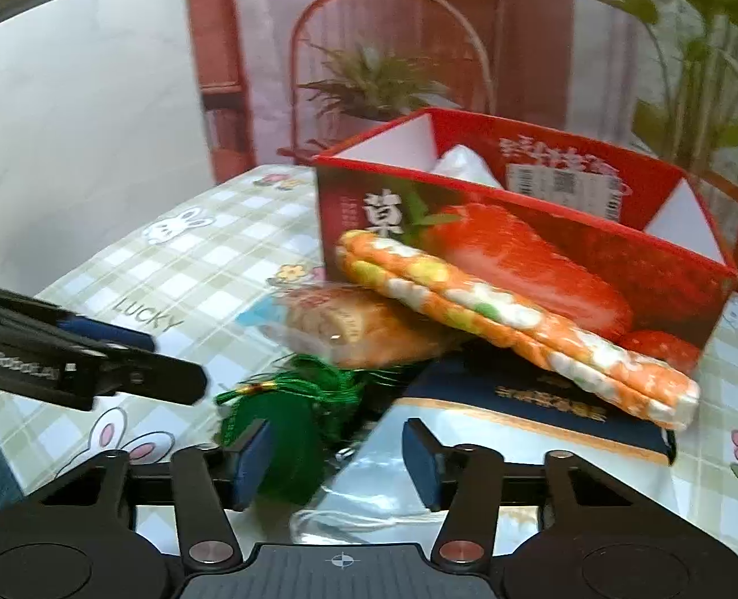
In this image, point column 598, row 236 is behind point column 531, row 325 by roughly 52 millimeters.
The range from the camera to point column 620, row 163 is 382 millimeters.
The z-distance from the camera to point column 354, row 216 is 321 millimeters.
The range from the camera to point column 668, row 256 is 208 millimeters.
